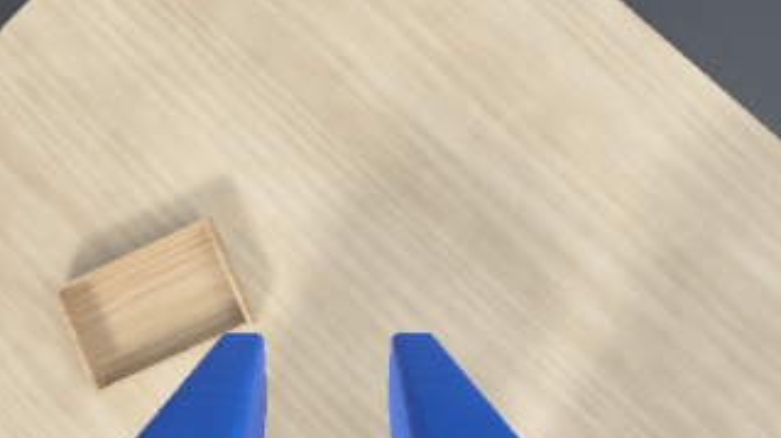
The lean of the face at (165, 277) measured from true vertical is 90°.
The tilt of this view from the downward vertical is 2°.
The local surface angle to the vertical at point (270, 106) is 90°.
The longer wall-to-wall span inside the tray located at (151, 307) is 62 millimetres.
